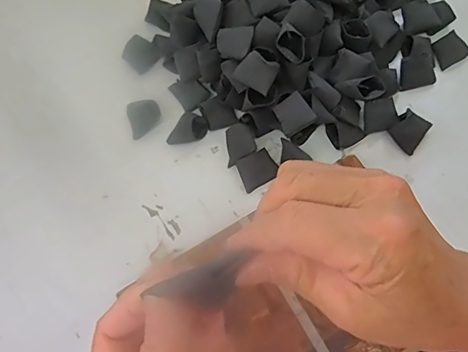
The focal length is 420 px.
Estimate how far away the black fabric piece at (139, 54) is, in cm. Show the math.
Edge pixels: (127, 41), (154, 66)
Physical size ≈ 4.3 cm
Size in the image = √((154 - 127)² + (66 - 41)²) = 37 px
Distance from the camera = focal length · physical size / size in the image = 420 · 4.3 / 37 = 48.8 cm
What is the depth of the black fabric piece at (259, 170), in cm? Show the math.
Edge pixels: (242, 183), (276, 164)
Physical size ≈ 4.1 cm
Size in the image = √((276 - 242)² + (183 - 164)²) = 39 px
Distance from the camera = focal length · physical size / size in the image = 420 · 4.1 / 39 = 44.2 cm
